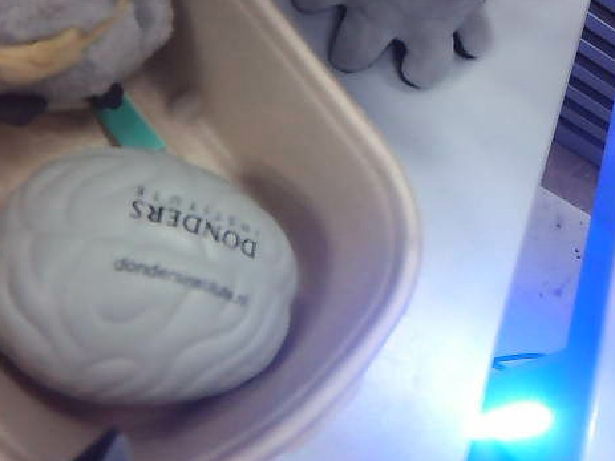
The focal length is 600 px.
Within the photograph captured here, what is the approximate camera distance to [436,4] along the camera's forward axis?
0.672ft

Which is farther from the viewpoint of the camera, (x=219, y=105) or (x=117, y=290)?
(x=219, y=105)

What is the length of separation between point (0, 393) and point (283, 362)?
63mm

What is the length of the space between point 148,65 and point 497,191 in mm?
132

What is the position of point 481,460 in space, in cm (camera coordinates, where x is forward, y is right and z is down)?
(19.3, 5.6, 7.3)

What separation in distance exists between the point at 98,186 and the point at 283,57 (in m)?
0.062

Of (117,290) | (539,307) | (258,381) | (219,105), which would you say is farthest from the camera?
(539,307)

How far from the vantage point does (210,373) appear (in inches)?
5.65

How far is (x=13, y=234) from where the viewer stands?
0.435 ft

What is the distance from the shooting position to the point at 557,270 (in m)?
0.224

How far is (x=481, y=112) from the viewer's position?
0.768 ft

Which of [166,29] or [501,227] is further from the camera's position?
[501,227]

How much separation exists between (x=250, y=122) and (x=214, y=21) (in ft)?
0.101

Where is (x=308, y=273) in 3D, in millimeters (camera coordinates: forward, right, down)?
(183, 0, 13)

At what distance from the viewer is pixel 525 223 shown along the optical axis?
0.736ft

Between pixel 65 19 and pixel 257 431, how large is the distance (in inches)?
4.11

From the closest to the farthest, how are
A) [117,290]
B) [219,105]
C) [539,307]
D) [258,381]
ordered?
1. [117,290]
2. [258,381]
3. [219,105]
4. [539,307]

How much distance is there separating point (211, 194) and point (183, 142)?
0.053m

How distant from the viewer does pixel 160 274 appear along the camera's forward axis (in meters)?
0.133

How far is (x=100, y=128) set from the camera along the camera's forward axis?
0.621 ft

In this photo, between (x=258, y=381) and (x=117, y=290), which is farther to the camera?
(x=258, y=381)

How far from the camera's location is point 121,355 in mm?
132

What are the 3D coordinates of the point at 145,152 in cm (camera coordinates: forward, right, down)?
(15.0, -3.9, -1.9)
